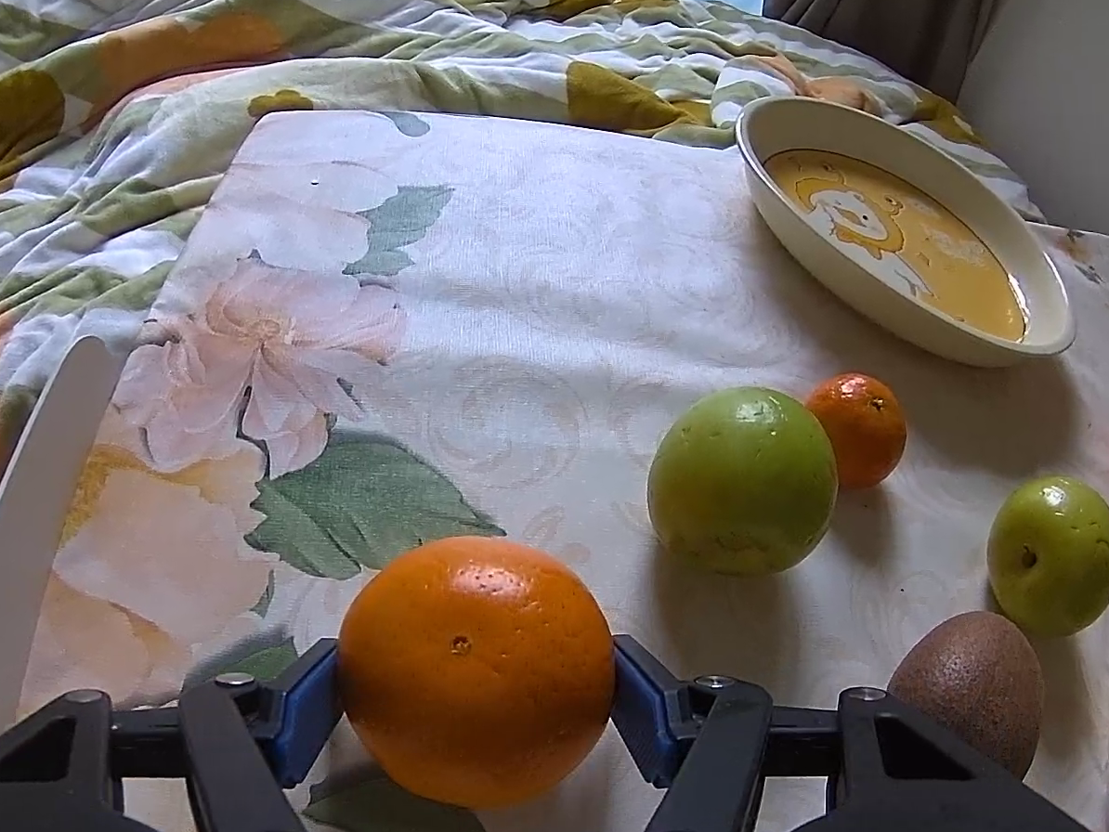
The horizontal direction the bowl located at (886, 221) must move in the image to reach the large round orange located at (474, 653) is left.
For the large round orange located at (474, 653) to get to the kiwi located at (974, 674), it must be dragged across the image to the right.
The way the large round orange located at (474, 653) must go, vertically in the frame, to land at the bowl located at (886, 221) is up.
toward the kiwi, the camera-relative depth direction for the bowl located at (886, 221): closer
